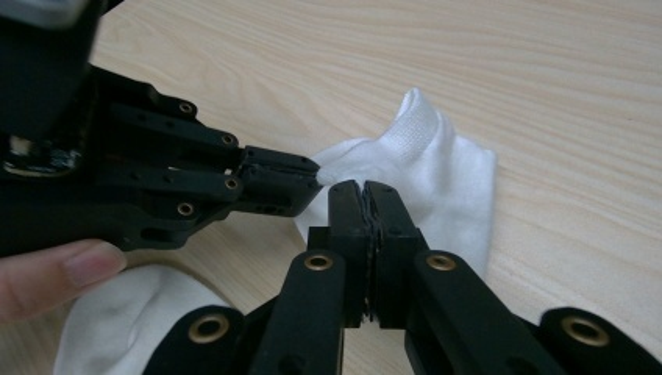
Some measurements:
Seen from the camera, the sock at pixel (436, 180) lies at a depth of 0.164 m.
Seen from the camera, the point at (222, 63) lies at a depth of 0.268 m.
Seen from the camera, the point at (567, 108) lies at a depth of 0.189 m.
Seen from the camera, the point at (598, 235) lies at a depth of 0.152 m.
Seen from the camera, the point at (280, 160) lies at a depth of 0.150 m.
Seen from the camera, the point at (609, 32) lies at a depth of 0.211 m.
